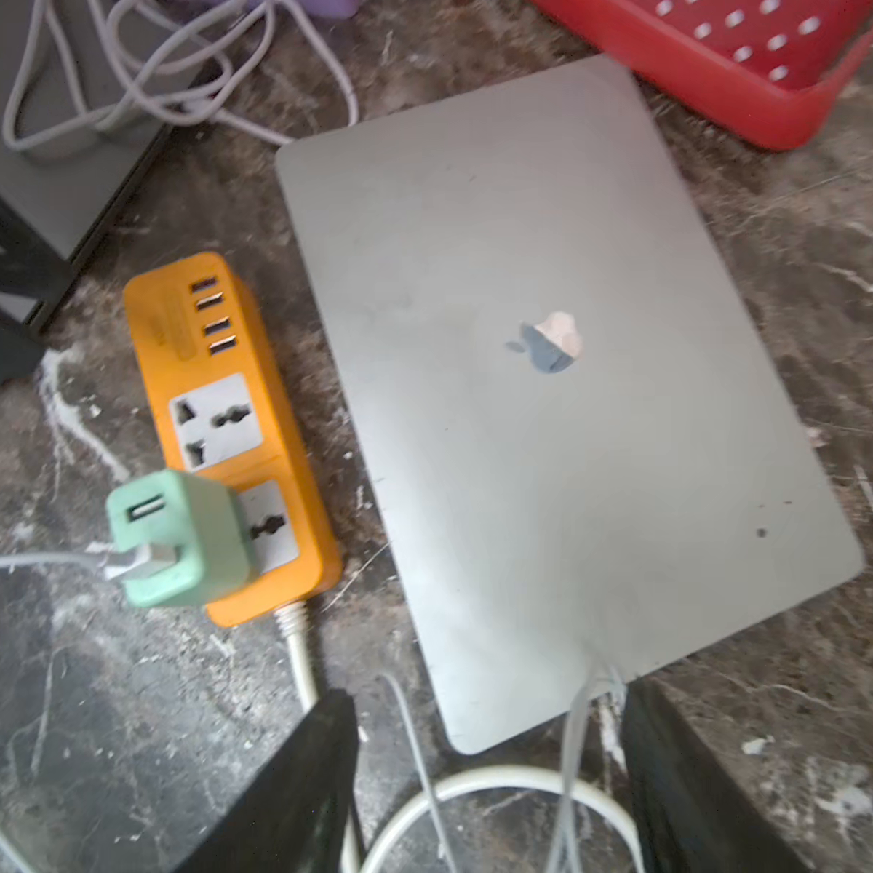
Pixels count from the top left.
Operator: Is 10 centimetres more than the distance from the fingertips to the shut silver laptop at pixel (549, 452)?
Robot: no
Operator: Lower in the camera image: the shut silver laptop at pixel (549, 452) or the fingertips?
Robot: the fingertips
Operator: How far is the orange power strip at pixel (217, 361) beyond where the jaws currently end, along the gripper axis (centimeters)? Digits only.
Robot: 14.9
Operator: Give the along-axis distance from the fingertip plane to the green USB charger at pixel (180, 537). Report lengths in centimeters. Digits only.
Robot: 6.8
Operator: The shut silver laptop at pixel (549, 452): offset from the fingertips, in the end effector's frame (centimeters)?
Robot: right: 2.8, down: 2.7, forward: 14.7
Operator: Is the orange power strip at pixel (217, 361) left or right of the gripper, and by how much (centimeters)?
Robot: left: 12.6
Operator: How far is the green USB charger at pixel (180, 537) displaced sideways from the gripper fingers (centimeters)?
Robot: left: 10.4
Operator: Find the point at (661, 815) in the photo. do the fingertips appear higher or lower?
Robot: higher
